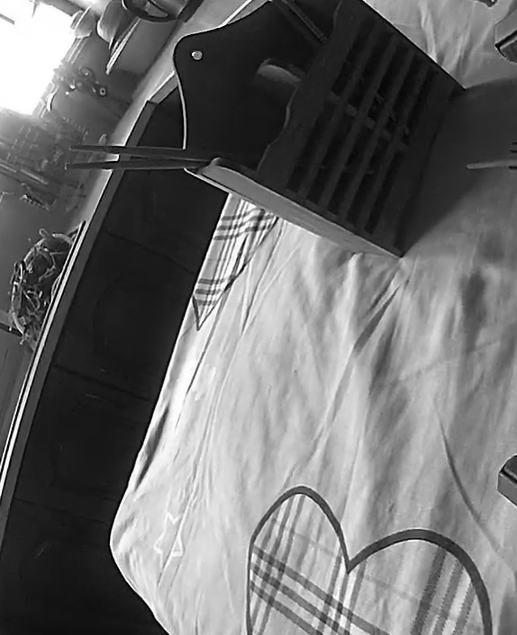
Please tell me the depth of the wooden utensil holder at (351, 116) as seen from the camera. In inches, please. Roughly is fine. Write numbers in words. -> Thirteen inches
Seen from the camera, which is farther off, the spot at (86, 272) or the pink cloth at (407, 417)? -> The spot at (86, 272)
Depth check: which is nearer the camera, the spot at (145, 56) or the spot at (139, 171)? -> The spot at (139, 171)
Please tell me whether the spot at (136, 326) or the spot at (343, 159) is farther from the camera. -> The spot at (136, 326)
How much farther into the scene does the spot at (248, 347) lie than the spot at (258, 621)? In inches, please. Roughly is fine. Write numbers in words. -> Six inches
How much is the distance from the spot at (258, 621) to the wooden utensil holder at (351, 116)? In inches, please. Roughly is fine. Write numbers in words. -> Thirteen inches
